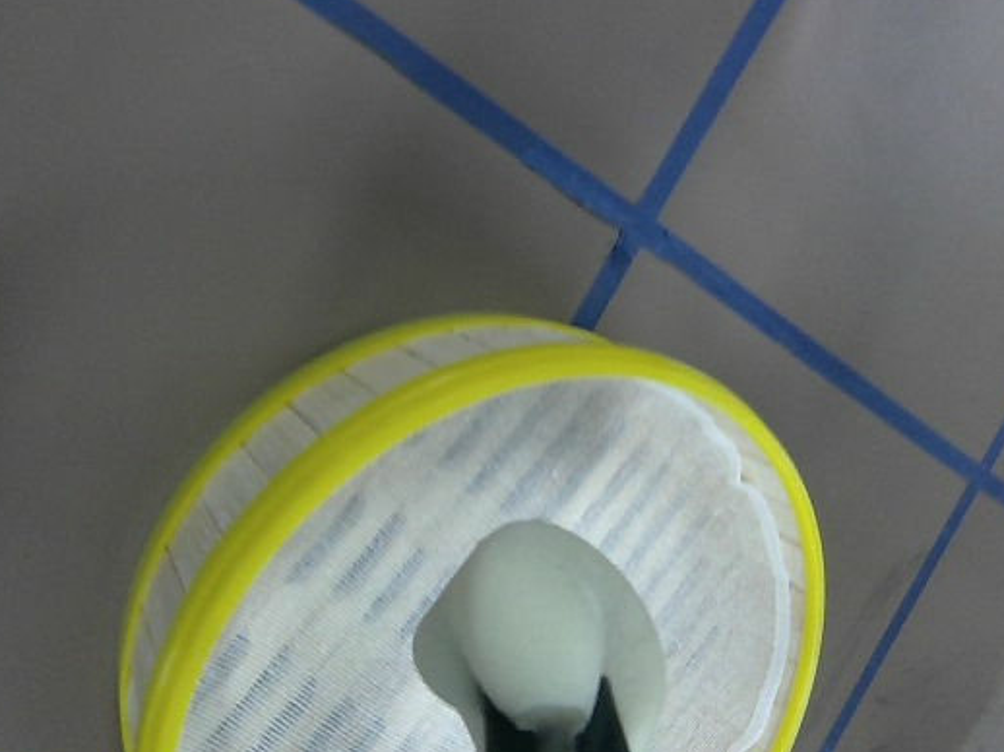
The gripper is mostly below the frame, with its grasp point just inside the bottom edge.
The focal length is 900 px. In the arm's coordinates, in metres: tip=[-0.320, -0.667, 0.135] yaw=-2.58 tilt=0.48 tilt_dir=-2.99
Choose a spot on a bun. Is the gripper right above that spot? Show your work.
Bun: at (532, 617)
Where the gripper would land: (350, 514)
Gap right in the image ~ -0.002 m
Gap up in the image ~ 0.023 m, after correcting for the viewing angle (in raw pixels, the point is below the landing spot)
Image right, in the arm's axes = (cos(yaw), sin(yaw)) = (cos(-2.58), sin(-2.58)) = (-0.846, -0.533)
Image up, in the arm's axes = (-sin(yaw), cos(yaw)) = (0.533, -0.846)
Move = gap right * image right + gap up * image up = -0.002 * (-0.846, -0.533) + 0.023 * (0.533, -0.846) = (0.014, -0.018) m
Goal = tip + move = (-0.320, -0.667) + (0.014, -0.018) = (-0.306, -0.685) m
Distance to move = sqrt(0.014**2 + (-0.018)**2) = 0.023 m
Lined up (within 0.02 m)? 0.023 >= 0.02, so no
